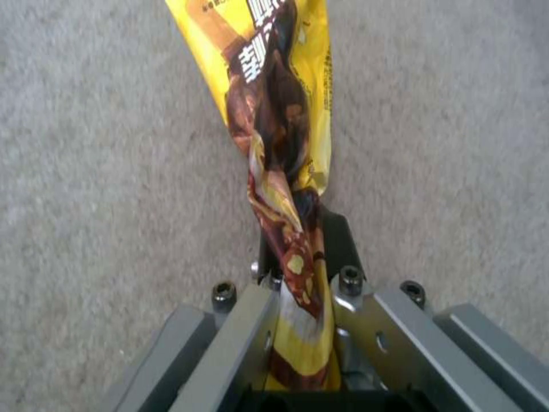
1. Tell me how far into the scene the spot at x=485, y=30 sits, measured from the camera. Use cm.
20.2 cm
